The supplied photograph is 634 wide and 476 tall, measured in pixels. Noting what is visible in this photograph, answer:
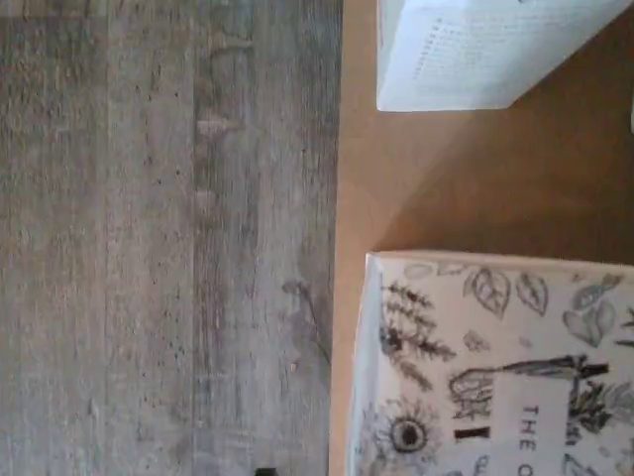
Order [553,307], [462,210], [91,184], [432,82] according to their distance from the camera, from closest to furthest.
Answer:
[553,307]
[432,82]
[462,210]
[91,184]

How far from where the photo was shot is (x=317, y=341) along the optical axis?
1.256 feet

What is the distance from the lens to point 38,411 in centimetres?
38.7

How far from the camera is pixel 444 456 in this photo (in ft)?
0.394

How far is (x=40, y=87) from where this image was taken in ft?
1.249

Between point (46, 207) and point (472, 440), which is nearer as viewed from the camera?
point (472, 440)

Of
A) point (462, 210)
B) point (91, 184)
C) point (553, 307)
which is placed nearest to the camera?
point (553, 307)

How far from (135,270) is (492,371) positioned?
30.6 centimetres

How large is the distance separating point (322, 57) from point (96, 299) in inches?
8.30

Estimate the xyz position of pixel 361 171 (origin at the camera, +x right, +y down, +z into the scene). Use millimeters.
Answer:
(18, -40, 307)

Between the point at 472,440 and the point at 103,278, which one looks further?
the point at 103,278

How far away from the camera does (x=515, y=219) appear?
304 millimetres

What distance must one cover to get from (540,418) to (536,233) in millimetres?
201

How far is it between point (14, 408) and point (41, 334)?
51 mm

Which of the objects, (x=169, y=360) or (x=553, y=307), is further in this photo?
(x=169, y=360)

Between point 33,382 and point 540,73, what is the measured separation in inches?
13.65

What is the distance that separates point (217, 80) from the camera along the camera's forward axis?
38.0 cm

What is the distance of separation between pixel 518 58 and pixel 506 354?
129 millimetres

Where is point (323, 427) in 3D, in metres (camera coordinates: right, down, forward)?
(-0.001, 0.115, 0.385)

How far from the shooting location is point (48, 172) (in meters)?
0.382

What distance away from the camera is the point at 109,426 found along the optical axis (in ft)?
1.266

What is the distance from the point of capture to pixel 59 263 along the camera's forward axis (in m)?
0.384

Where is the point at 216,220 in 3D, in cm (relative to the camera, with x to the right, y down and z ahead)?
(-7.0, -1.8, 38.2)
